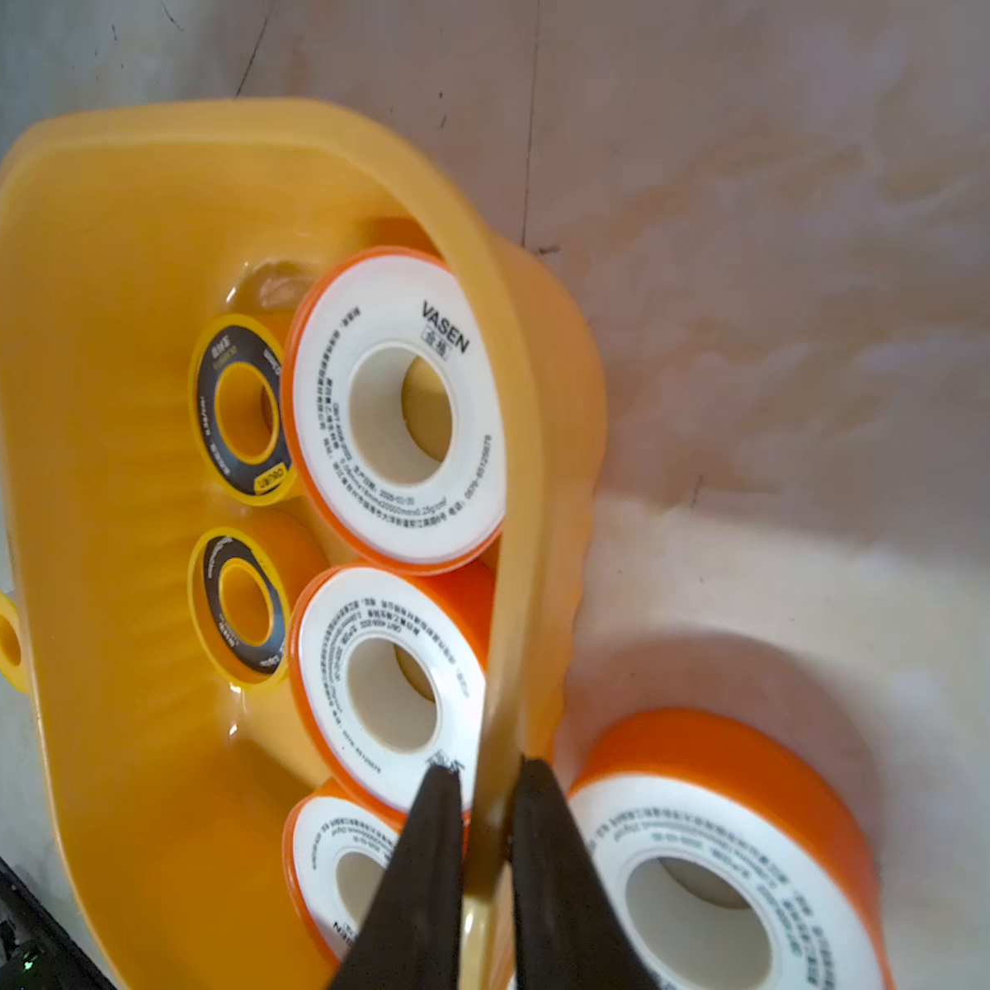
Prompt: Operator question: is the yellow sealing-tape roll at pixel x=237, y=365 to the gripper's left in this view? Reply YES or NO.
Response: YES.

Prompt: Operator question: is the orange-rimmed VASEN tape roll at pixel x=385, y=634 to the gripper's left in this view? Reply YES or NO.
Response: YES.

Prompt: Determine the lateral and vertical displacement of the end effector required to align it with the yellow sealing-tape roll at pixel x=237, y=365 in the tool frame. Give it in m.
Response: 0.079 m to the left, then 0.040 m up.

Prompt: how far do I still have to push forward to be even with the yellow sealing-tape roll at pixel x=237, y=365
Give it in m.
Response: About 0.106 m.

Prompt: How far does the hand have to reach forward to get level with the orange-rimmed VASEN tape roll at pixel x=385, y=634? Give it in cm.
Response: About 5.6 cm.

